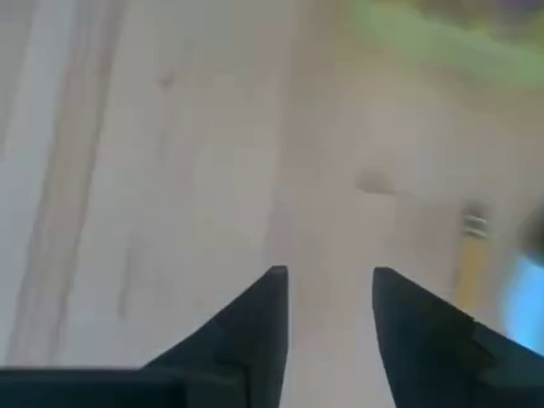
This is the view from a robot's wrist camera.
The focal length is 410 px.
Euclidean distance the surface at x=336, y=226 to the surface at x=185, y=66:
12 cm
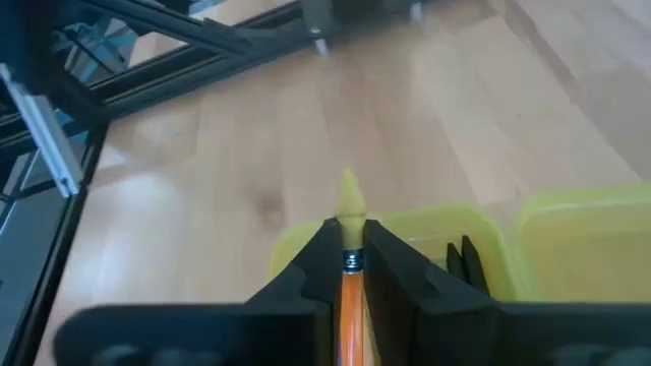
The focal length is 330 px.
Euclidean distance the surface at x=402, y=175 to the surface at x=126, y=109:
36 cm
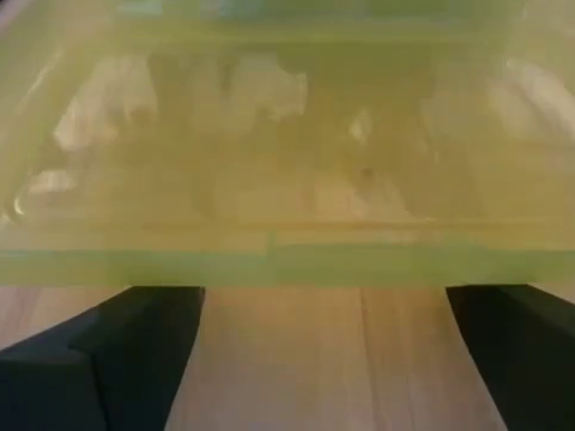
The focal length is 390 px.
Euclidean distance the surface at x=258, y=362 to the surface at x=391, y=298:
4 cm
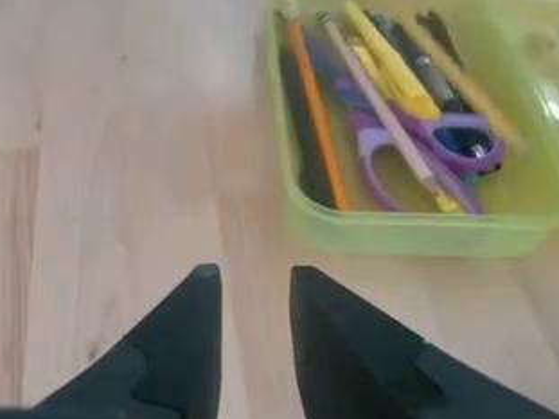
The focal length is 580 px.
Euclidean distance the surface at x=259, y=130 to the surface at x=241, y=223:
7 cm
